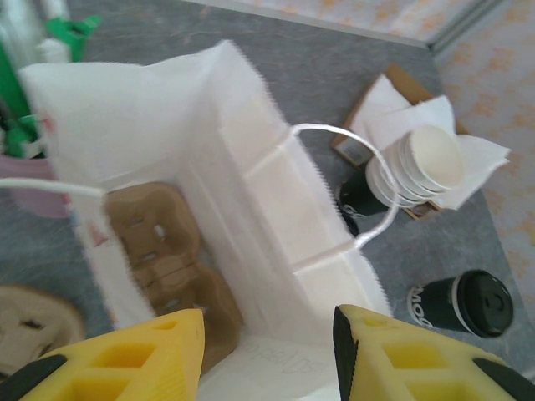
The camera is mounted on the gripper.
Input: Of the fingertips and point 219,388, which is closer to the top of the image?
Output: The fingertips.
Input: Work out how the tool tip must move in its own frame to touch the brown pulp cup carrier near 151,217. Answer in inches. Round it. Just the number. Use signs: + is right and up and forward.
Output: [-6, -5, 11]
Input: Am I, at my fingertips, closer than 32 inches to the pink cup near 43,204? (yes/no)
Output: Yes.
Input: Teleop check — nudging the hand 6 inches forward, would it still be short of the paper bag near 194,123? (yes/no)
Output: Yes.
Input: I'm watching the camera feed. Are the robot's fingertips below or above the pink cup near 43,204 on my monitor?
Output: Below.
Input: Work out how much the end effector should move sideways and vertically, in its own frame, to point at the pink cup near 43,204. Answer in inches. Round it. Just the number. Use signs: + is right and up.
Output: [-9, -3]
